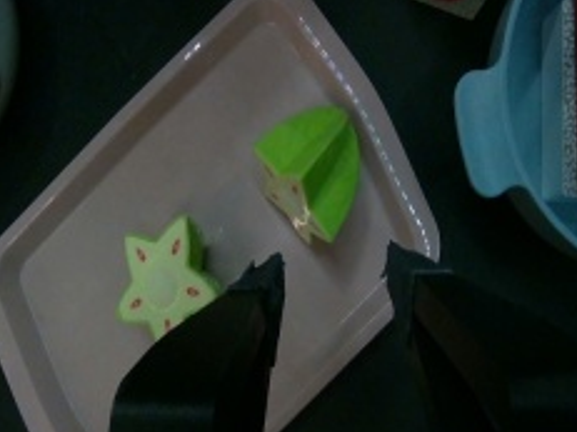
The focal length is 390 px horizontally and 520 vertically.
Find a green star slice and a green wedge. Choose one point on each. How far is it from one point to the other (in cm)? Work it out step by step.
Green star slice: at (166, 278), depth ≈ 17.4 cm
Green wedge: at (315, 166), depth ≈ 16.8 cm
Gap in the image plane ≈ 7.6 cm
Depth gap = 17.4 - 16.8 = 0.6 cm
Total distance = √(gap in the image plane² + depth gap²) = √(7.6² + 0.6²) = 7.6 cm
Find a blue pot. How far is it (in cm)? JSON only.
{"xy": [483, 133], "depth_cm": 15.3}
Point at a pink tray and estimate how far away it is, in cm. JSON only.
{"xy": [96, 403], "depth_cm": 20.3}
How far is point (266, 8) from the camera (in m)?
0.20
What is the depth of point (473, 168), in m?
0.15
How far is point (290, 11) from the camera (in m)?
0.20
